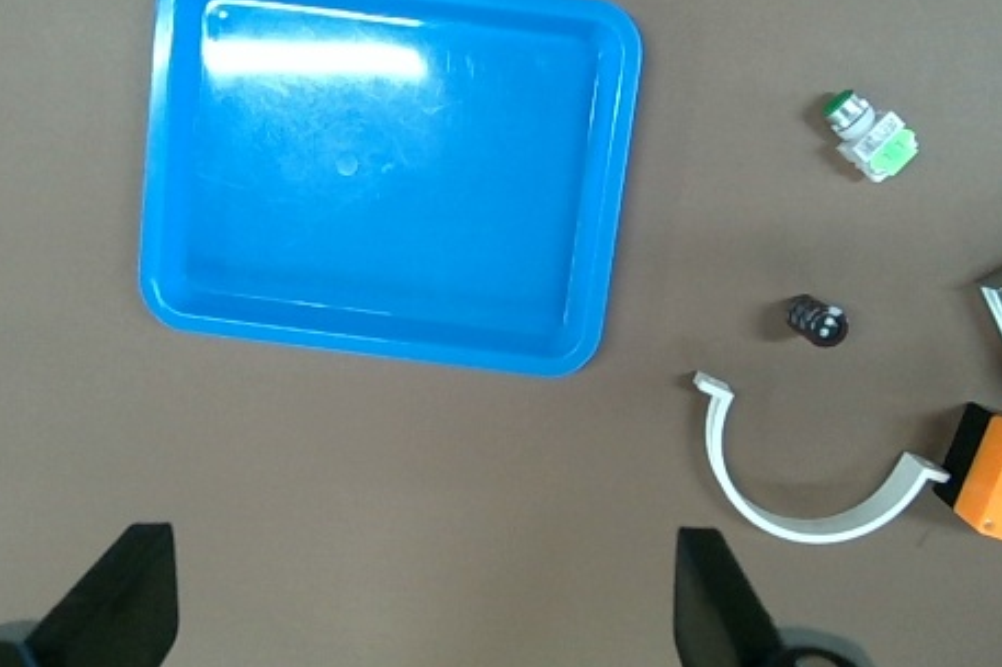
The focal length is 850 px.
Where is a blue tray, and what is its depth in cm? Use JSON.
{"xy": [386, 159], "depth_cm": 61.5}
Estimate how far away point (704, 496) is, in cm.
64.7
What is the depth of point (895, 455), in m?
0.64
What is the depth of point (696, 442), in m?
0.64
